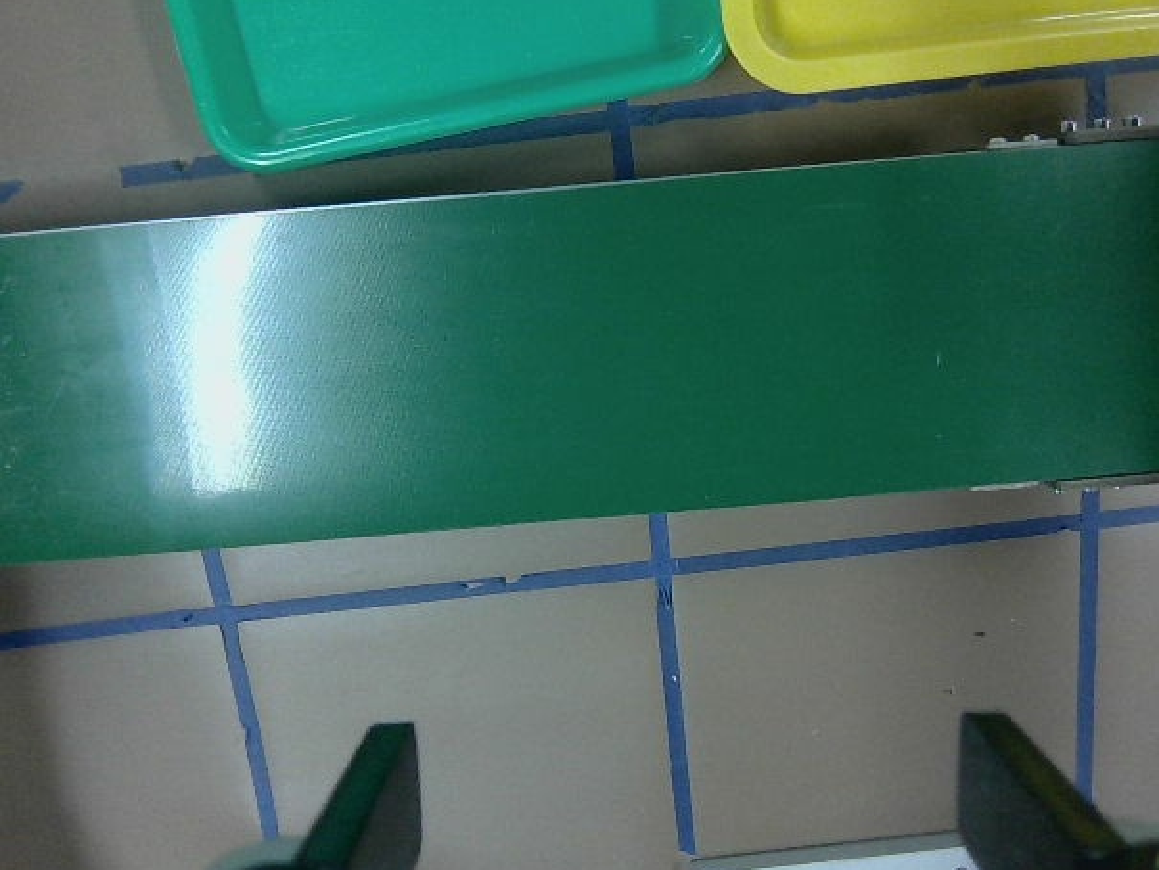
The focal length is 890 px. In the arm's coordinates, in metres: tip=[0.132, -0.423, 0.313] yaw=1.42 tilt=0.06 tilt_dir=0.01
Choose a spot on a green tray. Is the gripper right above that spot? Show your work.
Green tray: at (317, 58)
Where the gripper would land: (639, 455)
Gap right in the image ~ -0.150 m
Gap up in the image ~ 0.188 m
Image right, in the arm's axes = (cos(yaw), sin(yaw)) = (cos(1.42), sin(1.42)) = (0.150, 0.989)
Image up, in the arm's axes = (-sin(yaw), cos(yaw)) = (-0.989, 0.150)
Move = gap right * image right + gap up * image up = -0.150 * (0.150, 0.989) + 0.188 * (-0.989, 0.150) = (-0.208, -0.120) m
Target = tip + move = (0.132, -0.423) + (-0.208, -0.120) = (-0.076, -0.543) m
Distance to move = sqrt((-0.208)**2 + (-0.120)**2) = 0.240 m
Lined up (within 0.02 m)? 0.240 >= 0.02, so no
